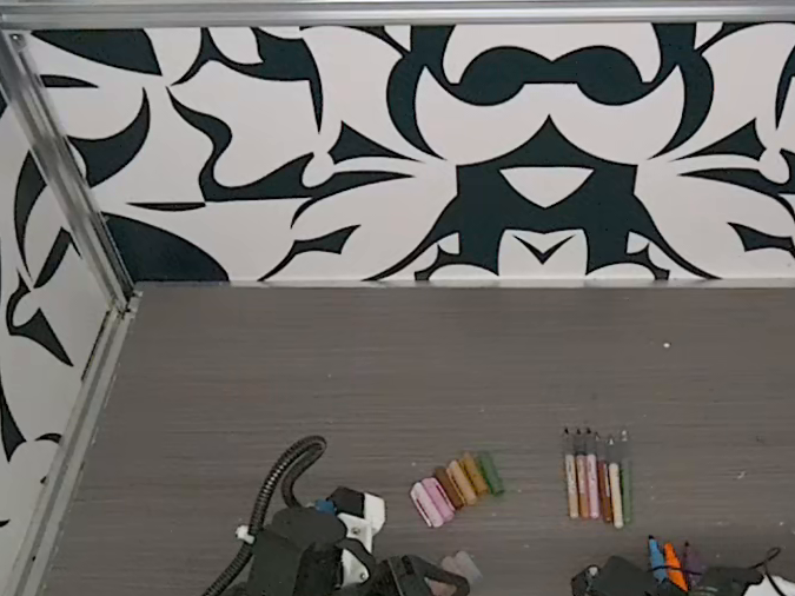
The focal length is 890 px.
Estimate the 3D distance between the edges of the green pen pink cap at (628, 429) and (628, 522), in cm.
11.6
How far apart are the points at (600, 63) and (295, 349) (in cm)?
54.1
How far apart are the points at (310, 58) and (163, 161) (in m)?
0.26
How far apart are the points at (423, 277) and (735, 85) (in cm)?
49.1
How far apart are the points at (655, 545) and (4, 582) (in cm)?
73.3
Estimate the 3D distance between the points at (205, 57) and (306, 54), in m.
0.12
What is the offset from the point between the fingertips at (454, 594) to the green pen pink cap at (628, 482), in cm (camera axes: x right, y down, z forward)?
18.8, -7.9, 20.2
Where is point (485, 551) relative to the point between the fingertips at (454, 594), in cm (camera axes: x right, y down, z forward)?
2.6, -1.0, 15.0
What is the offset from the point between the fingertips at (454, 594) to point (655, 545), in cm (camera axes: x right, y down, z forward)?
21.1, -1.6, 14.9
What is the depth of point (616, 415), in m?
1.10
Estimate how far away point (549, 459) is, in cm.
104.4
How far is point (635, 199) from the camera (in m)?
1.18
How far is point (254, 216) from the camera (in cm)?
118.5
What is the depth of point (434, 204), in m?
1.17
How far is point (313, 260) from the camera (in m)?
1.24
